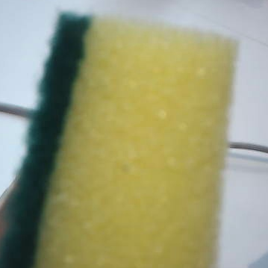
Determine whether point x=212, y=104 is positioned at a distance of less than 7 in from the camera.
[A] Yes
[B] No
B

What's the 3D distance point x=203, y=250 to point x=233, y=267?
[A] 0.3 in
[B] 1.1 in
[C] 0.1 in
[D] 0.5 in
B

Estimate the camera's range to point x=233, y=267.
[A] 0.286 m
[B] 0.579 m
A

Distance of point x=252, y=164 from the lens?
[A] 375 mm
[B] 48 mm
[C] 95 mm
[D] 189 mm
A

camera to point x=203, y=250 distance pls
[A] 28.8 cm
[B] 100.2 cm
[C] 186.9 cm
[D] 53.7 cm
A

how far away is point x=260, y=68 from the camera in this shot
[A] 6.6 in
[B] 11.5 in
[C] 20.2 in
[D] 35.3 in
C

